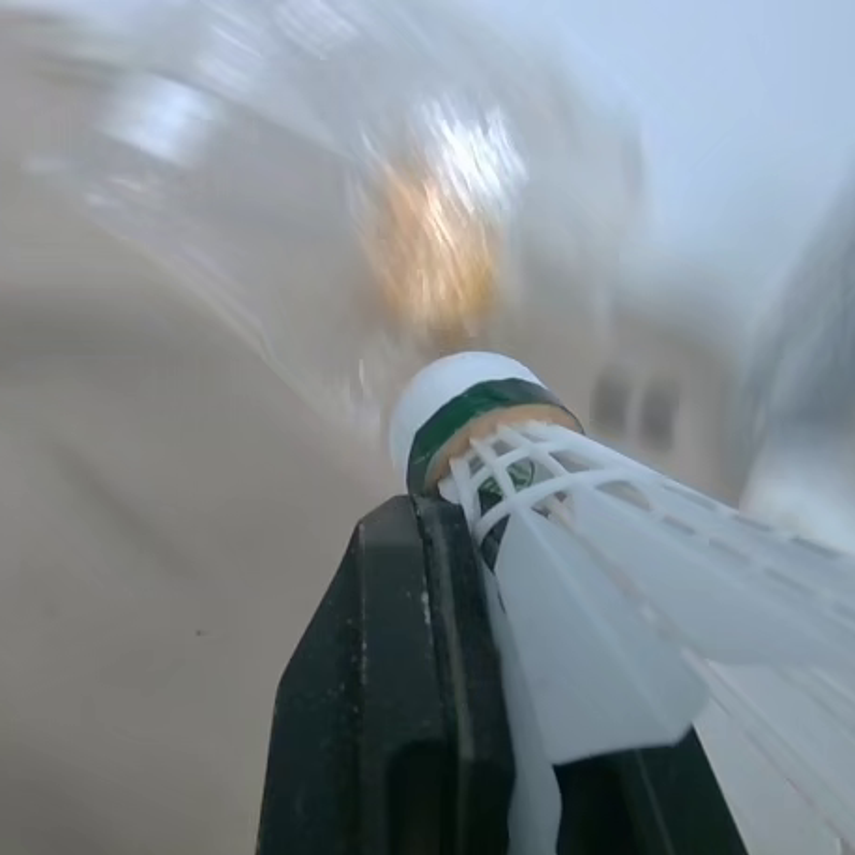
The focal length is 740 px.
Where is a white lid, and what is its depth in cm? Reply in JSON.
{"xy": [451, 375], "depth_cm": 10.5}
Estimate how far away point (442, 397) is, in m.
0.10
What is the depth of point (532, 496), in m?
0.08
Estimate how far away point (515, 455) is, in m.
0.08
